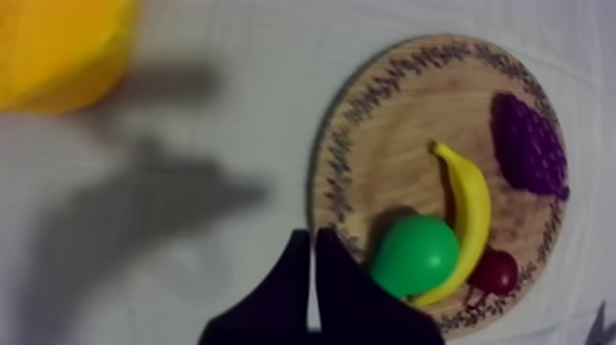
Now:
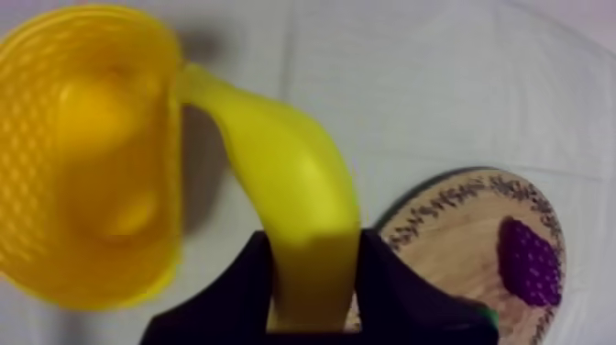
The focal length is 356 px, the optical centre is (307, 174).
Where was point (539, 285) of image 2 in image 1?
[545, 164]
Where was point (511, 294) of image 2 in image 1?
[511, 186]
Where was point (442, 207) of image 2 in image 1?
[425, 65]
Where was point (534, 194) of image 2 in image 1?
[525, 75]
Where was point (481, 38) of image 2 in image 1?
out of view
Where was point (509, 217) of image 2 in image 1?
[500, 94]
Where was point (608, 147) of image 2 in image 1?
[596, 56]
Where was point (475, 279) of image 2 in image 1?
[469, 159]
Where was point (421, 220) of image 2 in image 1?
[402, 74]
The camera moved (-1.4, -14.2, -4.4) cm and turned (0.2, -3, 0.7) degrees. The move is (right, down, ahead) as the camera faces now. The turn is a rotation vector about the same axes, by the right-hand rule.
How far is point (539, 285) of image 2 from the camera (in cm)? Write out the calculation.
Same point in image 1: (545, 164)
Lens distortion: too large to triangulate
Depth by eye ≈ 33.7 cm
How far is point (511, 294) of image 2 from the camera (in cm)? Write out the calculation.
Same point in image 1: (511, 186)
Lens distortion: too large to triangulate
Depth by eye ≈ 38.7 cm
